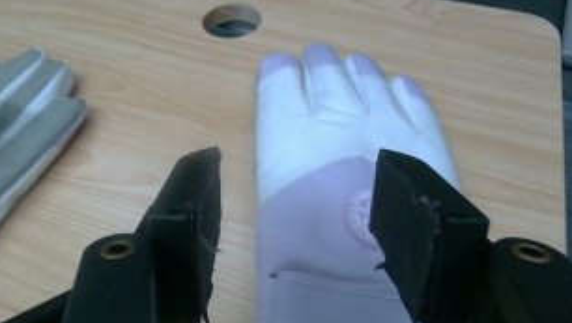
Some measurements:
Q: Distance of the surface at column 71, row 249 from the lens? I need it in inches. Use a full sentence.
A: The z-distance from the camera to the surface at column 71, row 249 is 8.5 inches.
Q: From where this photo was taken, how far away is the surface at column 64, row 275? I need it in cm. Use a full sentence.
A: In this image, the depth of the surface at column 64, row 275 is roughly 20.8 centimeters.
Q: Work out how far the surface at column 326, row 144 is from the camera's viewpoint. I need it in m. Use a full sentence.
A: The surface at column 326, row 144 lies at roughly 0.213 meters from the camera.
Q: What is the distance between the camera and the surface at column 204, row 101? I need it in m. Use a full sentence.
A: The distance from the camera to the surface at column 204, row 101 is 0.285 meters.
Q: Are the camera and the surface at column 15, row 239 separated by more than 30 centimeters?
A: no
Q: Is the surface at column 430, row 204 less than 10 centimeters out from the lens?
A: yes
